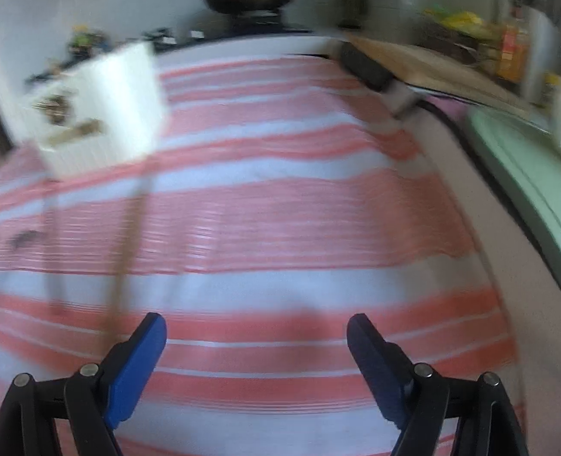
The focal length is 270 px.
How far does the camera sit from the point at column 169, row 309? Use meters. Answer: ~0.142 meters
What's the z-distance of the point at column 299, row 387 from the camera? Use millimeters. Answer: ~112 millimeters
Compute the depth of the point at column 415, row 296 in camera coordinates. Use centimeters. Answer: ~13.8 centimeters
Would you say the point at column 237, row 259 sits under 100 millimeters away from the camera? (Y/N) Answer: N
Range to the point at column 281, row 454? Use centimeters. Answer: ~8.9 centimeters
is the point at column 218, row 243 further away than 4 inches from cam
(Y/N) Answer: Y
